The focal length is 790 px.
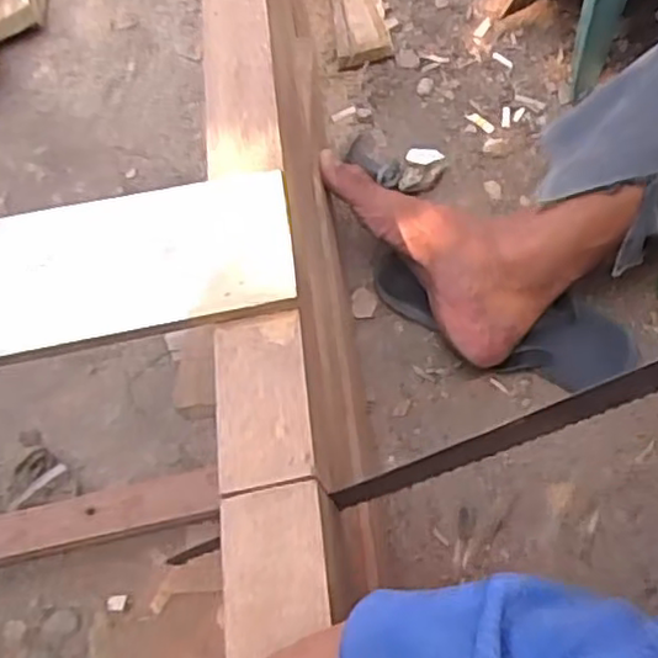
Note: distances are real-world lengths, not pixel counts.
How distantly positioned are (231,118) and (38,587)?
416mm

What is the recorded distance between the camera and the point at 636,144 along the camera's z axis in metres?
0.57

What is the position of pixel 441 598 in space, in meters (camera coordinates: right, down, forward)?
(0.048, 0.106, 0.332)

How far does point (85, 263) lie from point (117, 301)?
0.108 feet

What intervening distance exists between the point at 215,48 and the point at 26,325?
218 millimetres

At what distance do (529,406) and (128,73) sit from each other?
0.59 metres

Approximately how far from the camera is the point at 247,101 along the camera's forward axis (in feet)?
1.69

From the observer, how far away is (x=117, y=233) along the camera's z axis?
0.47 metres

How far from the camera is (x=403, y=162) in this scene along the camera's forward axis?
810mm

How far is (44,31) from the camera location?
38.03 inches

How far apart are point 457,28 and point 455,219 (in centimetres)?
33.5

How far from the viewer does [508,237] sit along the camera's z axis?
651 millimetres

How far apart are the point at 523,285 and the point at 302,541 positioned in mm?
345

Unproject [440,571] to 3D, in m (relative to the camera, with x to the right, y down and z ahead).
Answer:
(0.094, 0.188, 0.650)

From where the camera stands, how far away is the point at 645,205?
0.59 metres

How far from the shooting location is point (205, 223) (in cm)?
46.3

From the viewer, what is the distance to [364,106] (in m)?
0.86

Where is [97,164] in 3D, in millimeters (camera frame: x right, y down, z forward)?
(-227, -174, 864)
